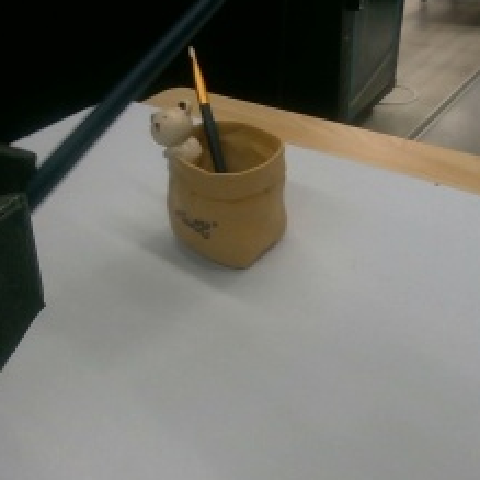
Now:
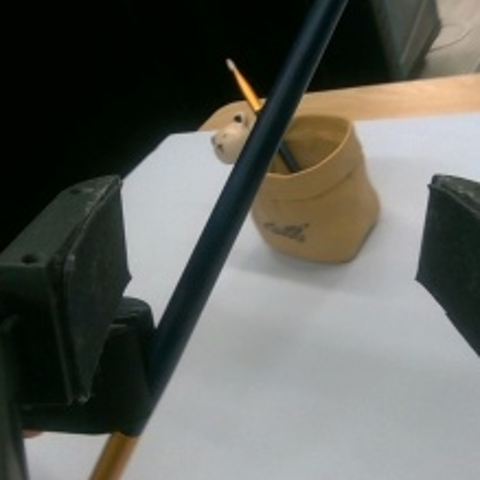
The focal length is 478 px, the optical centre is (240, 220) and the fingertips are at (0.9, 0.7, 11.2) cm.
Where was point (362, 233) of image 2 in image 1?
[263, 247]
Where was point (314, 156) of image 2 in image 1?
[241, 163]
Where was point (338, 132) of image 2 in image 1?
[269, 149]
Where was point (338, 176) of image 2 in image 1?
[257, 188]
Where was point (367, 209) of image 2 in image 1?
[274, 226]
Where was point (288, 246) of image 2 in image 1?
[192, 238]
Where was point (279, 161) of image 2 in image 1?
[208, 157]
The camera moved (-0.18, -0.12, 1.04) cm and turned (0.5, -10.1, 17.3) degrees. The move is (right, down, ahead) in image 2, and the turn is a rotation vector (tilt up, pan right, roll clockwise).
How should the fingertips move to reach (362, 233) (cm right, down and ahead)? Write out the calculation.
Match in image 1: (263, 247)
Lens distortion: small
With the camera's turn undone = (263, 247) rotated by (-0.5, 10.1, -17.3) degrees = (356, 231)
Shift in x = 356 − 362 = -6 px, too small to triangulate
Depth ≈ 30.5 cm
Right of the camera = (x − centre x) × depth / focal length = (362 − 240) × 30.5 / 478 = 7.8 cm
Down from the camera = (y − centre y) × depth / focal length = (233 − 220) × 30.5 / 478 = 0.8 cm
From the fingertips = (right, down, depth) − fingertips = (7.8, 0.8, 30.5) − (0.9, 0.7, 11.2) = (6.9, 0.1, 19.3) cm
Would closing now pinch that exact spot? no
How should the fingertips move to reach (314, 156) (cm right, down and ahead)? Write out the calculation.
Match in image 1: (241, 163)
Lens distortion: small
With the camera's turn undone = (241, 163) rotated by (-0.5, 10.1, -17.3) degrees = (308, 156)
Shift in x = 308 − 314 = -6 px, too small to triangulate
Depth ≈ 32.7 cm
Right of the camera = (x − centre x) × depth / focal length = (314 − 240) × 32.7 / 478 = 5.1 cm
Down from the camera = (y − centre y) × depth / focal length = (156 − 220) × 32.7 / 478 = -4.4 cm
From the fingertips = (right, down, depth) − fingertips = (5.1, -4.4, 32.7) − (0.9, 0.7, 11.2) = (4.2, -5.1, 21.5) cm
Would closing now pinch that exact spot? no
